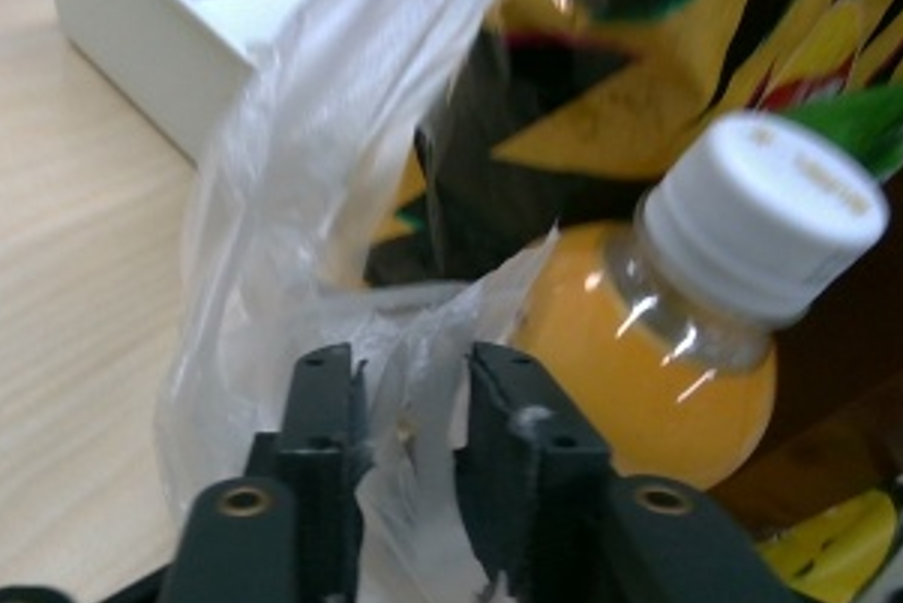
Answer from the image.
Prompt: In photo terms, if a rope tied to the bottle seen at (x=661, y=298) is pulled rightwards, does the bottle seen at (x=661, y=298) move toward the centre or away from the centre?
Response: Away from the centre.

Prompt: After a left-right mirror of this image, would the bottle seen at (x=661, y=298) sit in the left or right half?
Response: Left.

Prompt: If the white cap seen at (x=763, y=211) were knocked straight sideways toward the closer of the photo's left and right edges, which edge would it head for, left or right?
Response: Right.

